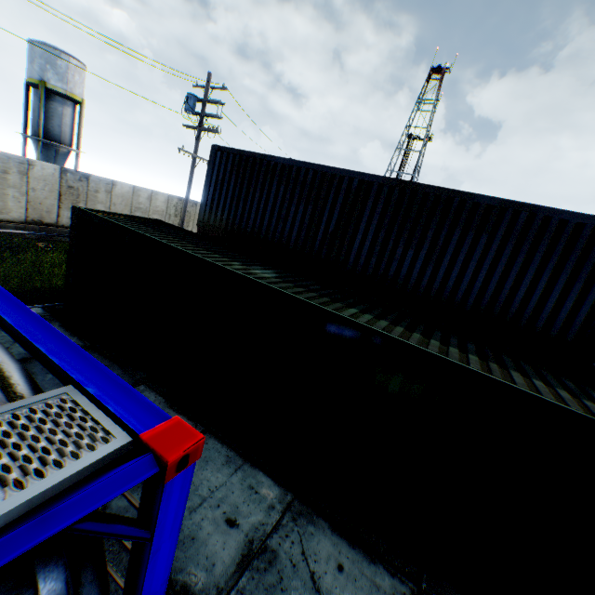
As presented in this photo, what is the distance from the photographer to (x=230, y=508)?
14.3 ft

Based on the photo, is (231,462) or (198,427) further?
(198,427)

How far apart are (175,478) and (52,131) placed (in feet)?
124

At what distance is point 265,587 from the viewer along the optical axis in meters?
3.56

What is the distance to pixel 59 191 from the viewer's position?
1462cm

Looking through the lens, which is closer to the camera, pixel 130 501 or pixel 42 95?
pixel 130 501

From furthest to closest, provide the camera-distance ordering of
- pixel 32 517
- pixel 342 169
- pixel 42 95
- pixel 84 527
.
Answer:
pixel 42 95
pixel 342 169
pixel 84 527
pixel 32 517

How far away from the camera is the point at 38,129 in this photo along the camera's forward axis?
26.6 m

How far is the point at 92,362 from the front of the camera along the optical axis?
1.88m

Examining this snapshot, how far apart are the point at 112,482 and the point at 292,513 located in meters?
4.21

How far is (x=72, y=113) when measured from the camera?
2831 centimetres

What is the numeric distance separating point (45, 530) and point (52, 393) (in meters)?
0.71

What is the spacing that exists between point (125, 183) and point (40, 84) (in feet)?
63.7

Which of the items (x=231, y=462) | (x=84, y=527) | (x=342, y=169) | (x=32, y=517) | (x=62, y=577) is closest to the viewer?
(x=32, y=517)

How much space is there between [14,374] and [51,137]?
121 ft

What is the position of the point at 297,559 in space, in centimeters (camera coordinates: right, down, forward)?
(1, 348, 396)

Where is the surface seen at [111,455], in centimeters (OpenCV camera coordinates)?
(-85, 72, 136)

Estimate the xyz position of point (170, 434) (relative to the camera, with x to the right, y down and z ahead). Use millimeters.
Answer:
(-634, 686, 1487)

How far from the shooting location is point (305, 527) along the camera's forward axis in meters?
4.40

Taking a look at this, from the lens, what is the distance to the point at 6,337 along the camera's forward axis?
263 inches

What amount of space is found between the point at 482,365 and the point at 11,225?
18.7 meters

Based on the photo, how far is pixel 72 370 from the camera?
1.76 metres

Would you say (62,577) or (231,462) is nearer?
(62,577)
